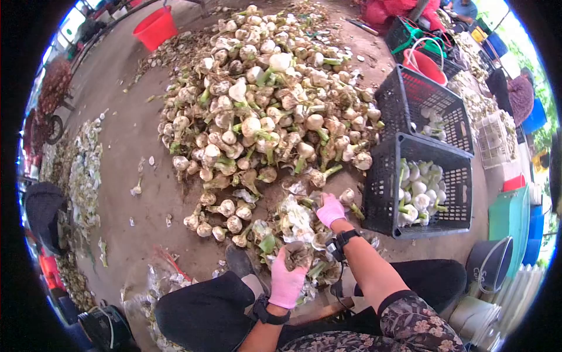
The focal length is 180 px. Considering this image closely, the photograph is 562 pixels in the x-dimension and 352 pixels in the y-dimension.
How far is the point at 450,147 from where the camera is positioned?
1.491 feet

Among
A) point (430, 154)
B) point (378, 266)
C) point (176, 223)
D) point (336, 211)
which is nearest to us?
point (378, 266)

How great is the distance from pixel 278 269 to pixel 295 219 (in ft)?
0.811

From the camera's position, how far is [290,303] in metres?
0.262

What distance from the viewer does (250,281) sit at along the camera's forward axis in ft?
1.616

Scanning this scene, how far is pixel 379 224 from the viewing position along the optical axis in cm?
48.6

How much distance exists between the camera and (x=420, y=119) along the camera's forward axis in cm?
68.1

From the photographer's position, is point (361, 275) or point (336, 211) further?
point (336, 211)

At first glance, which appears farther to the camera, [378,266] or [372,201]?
[372,201]

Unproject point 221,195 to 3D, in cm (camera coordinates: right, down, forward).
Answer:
(-25.5, 7.9, 62.0)

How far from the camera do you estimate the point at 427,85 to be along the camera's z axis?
21.17 inches

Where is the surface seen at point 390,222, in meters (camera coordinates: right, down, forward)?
(0.270, 0.132, 0.423)

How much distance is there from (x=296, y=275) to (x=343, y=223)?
0.204 meters

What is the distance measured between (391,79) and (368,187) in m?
0.438

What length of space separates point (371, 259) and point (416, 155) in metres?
0.484

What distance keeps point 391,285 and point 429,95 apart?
2.603 feet

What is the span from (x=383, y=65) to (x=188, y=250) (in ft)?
4.193

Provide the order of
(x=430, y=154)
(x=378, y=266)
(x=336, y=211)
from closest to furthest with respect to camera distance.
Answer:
1. (x=378, y=266)
2. (x=336, y=211)
3. (x=430, y=154)

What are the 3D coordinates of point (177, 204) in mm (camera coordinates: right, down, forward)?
(-453, 123, 608)

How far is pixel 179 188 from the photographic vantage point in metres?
0.612

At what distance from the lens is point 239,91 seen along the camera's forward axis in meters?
0.457

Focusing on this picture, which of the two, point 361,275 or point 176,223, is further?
point 176,223

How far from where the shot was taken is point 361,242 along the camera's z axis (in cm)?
36.6
